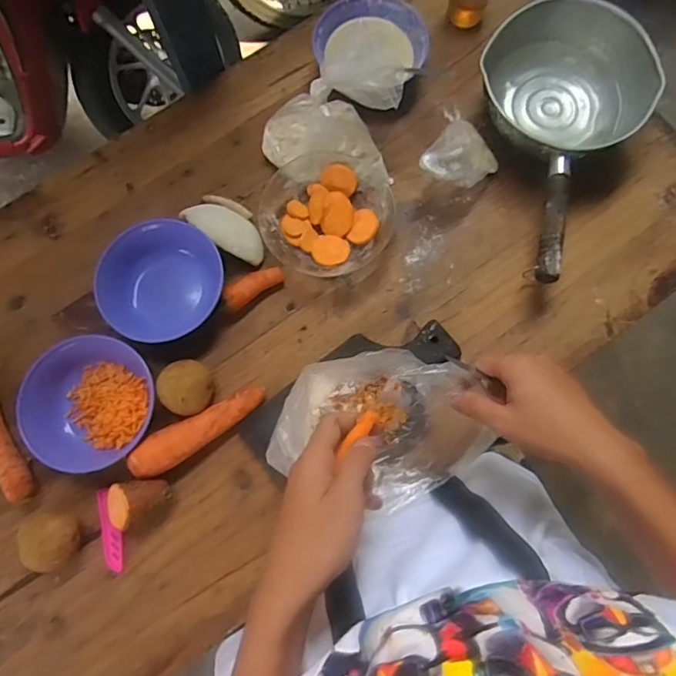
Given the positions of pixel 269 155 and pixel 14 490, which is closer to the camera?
pixel 14 490

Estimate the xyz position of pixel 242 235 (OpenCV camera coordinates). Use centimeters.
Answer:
(-12.0, -12.7, 64.3)

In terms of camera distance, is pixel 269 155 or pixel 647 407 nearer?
pixel 269 155

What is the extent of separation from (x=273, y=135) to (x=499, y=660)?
0.633 meters

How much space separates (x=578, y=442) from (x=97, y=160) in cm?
70.6

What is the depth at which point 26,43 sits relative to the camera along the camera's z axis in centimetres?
123.4

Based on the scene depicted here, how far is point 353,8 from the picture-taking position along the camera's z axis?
746 mm

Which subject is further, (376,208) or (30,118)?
(30,118)

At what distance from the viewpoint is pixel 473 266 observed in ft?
2.179

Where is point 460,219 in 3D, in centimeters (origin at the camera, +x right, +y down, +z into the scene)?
(16.2, -15.7, 68.6)

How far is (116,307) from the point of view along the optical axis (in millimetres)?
603

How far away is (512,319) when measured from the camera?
0.644 metres

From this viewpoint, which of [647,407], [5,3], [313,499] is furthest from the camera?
[647,407]

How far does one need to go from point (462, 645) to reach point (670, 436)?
64.30 inches

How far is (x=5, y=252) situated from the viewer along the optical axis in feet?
2.256

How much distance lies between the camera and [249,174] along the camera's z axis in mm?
707

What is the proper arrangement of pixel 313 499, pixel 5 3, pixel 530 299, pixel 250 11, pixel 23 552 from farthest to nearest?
pixel 250 11
pixel 5 3
pixel 530 299
pixel 23 552
pixel 313 499

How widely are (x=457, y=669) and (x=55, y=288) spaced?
0.654m

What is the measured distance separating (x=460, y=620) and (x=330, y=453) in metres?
0.148

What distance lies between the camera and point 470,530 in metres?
0.421

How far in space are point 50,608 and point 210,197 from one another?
525 millimetres

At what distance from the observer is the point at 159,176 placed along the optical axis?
2.359 ft

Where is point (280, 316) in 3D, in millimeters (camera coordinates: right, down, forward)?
(-72, -28, 648)
